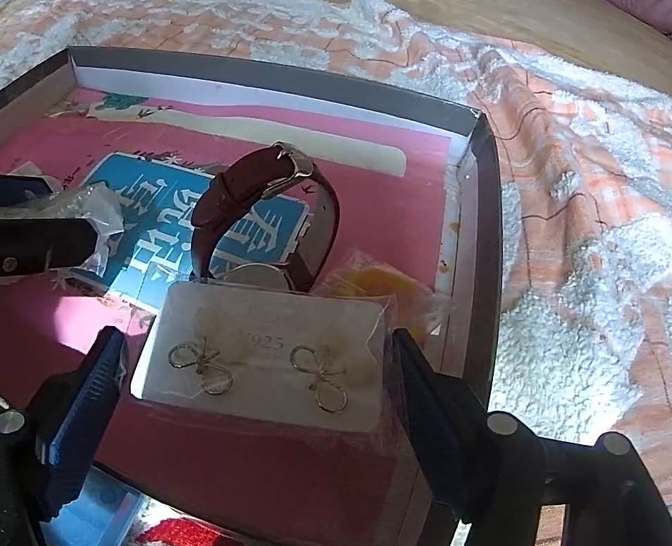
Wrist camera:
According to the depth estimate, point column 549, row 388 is 6 in from the camera.
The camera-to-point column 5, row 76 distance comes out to 11 in.
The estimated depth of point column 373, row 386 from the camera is 4 in.
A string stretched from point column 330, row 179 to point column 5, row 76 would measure 13 in.
